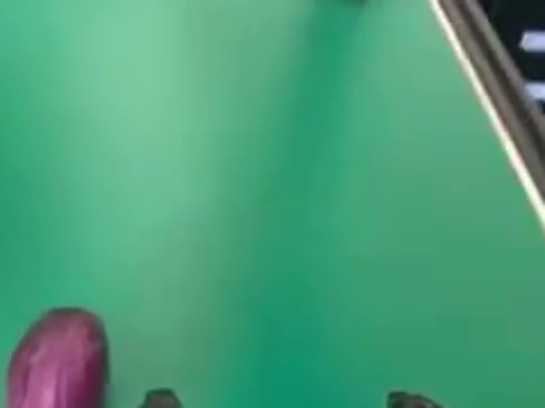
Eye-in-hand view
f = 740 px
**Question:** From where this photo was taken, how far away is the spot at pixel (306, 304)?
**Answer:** roughly 22.2 cm

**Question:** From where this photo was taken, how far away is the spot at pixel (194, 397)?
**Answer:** roughly 19.1 cm

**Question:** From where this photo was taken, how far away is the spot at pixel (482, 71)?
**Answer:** roughly 33.8 cm

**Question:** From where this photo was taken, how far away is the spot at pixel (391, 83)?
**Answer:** roughly 32.3 cm

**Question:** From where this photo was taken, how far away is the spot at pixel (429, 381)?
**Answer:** roughly 20.7 cm

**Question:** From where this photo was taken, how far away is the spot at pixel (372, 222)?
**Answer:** roughly 25.4 cm

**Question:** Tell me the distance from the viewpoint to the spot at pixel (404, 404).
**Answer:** roughly 10.0 cm

